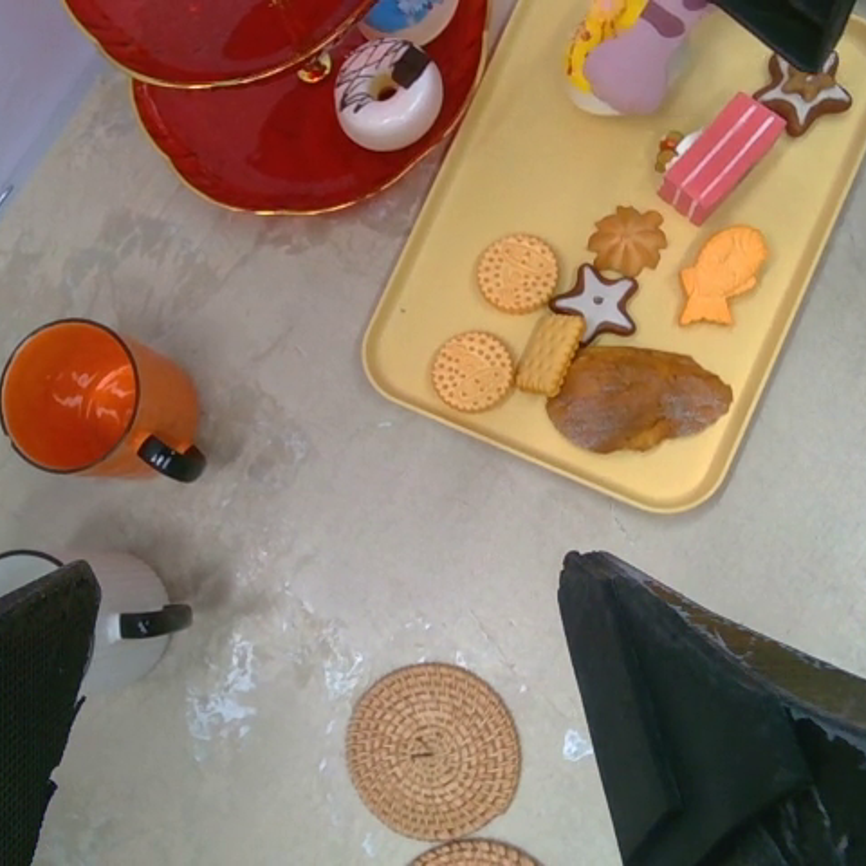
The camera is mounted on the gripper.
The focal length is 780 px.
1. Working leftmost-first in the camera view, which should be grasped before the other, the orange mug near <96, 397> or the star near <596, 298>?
the orange mug
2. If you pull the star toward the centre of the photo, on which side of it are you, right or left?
left
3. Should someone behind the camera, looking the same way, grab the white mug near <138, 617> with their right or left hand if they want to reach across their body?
right
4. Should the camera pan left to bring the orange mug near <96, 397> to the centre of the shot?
yes
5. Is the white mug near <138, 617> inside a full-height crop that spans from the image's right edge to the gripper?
no
